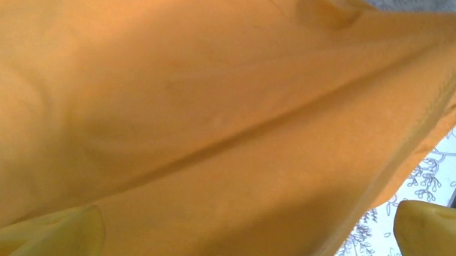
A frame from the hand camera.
Query: State whether the cloth seen at (188, 70) appears left or right of the gripper.
Result: Left
Query: how far away is the cloth seen at (188, 70) from the camera in this shot
In centimeters, please.
Result: 23.6 cm
